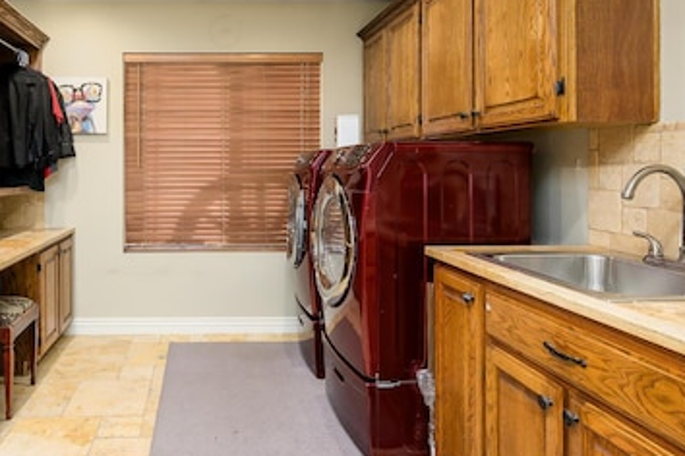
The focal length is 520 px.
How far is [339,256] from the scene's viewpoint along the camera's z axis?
8.53 ft

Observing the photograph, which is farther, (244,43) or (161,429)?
(244,43)

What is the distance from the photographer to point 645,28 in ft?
6.79

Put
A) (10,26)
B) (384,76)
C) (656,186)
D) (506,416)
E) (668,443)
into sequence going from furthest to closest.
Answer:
1. (384,76)
2. (10,26)
3. (656,186)
4. (506,416)
5. (668,443)

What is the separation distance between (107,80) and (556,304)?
339 cm

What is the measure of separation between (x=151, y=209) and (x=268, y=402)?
1.77m

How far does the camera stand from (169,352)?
11.6 ft

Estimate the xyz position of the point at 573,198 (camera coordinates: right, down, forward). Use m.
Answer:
(1.01, -0.15, 2.61)

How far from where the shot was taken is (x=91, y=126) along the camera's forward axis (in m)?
3.64

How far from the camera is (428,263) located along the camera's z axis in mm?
2408

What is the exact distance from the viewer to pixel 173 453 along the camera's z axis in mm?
2357

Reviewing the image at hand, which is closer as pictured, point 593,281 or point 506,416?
point 506,416

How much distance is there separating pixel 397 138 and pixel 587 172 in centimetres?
125

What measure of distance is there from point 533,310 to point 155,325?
3.05 m

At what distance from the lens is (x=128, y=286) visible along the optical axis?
3839mm

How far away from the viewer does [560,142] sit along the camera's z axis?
270 centimetres

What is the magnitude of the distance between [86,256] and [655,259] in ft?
11.3

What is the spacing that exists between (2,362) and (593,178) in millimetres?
3058

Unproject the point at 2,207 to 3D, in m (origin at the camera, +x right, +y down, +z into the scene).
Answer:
(-2.54, -0.14, 3.53)

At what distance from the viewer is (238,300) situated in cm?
405

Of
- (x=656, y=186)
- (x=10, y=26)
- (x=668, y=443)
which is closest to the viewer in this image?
(x=668, y=443)

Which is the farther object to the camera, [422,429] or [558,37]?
[422,429]

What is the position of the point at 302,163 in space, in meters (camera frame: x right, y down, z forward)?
(-0.28, -0.43, 3.38)
